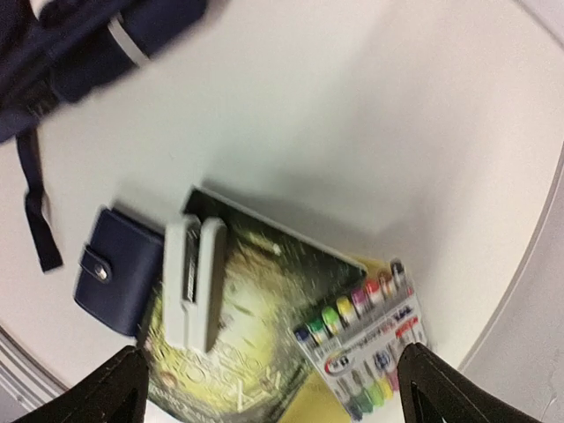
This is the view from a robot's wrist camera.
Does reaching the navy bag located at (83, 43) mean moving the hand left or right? It's left for the navy bag located at (83, 43).
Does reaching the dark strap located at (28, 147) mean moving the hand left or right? It's left for the dark strap located at (28, 147).
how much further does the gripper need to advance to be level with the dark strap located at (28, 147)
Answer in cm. About 19.3 cm, forward only.
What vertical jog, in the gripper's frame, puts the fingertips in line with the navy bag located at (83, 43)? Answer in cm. The gripper should go 12.8 cm up.
